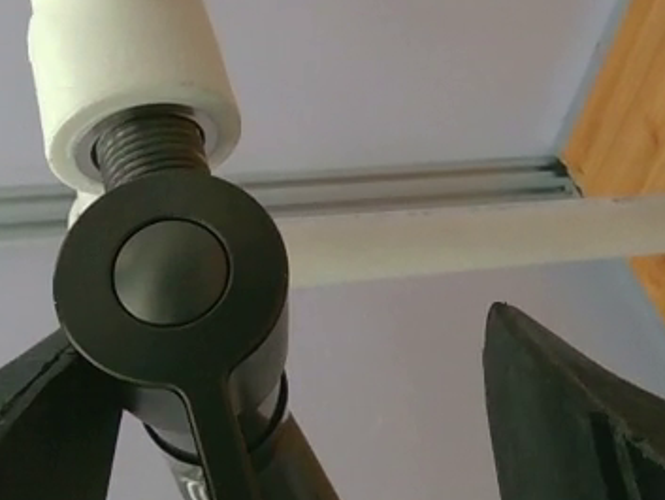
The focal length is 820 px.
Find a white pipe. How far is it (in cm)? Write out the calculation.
Pixel: (481, 238)
Edges: (584, 199), (589, 260)
Size in pixels = sqrt((589 - 584)^2 + (260 - 199)^2) = 61 px
Physical size ≈ 2.5 cm
Distance = focal length * physical size / size in pixels = 820 * 2.5 / 61 = 33.6 cm
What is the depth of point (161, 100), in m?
0.150
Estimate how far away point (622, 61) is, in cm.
61.9
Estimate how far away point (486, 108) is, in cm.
70.2
